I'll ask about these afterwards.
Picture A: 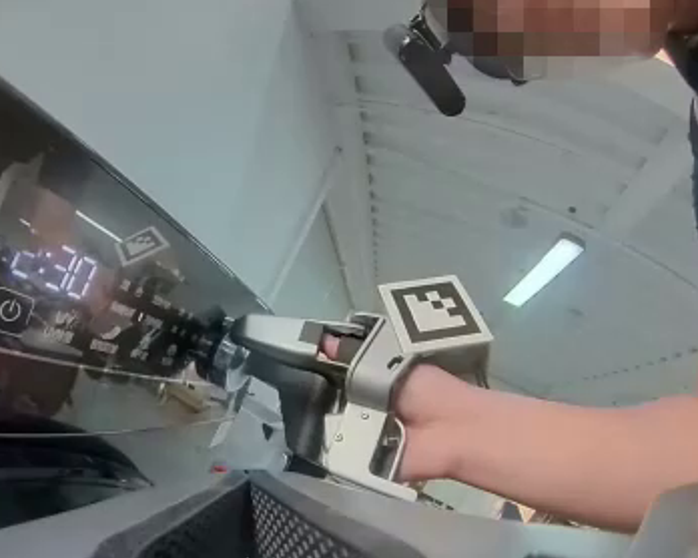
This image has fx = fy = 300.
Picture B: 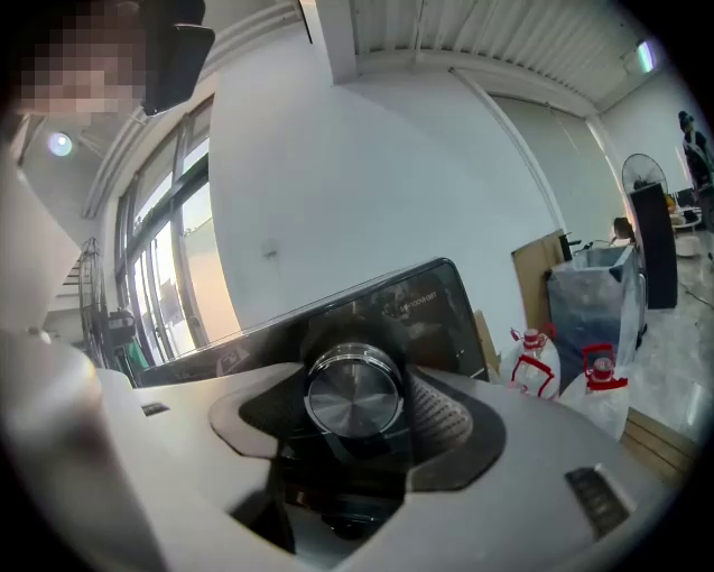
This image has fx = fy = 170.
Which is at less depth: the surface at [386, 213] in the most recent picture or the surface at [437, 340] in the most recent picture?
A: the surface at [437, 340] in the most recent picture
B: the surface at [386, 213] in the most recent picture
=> A
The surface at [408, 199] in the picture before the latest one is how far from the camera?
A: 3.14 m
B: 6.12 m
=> A
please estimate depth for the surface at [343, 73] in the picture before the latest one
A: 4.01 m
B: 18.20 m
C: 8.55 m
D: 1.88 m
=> D
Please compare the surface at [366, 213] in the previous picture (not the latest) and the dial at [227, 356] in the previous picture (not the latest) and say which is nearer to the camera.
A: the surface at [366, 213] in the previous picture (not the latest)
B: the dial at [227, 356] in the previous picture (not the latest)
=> B
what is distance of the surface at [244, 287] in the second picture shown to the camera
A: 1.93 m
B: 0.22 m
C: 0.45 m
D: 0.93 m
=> D
